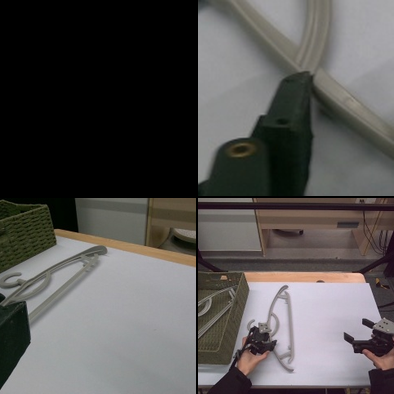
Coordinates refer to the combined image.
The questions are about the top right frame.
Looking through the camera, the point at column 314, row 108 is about 10.2 cm away.
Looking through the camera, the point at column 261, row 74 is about 12.1 cm away.
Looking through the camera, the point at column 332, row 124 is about 10.8 cm away.
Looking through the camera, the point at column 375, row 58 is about 11.9 cm away.
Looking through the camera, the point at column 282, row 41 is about 11.4 cm away.
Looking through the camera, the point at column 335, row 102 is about 9.7 cm away.
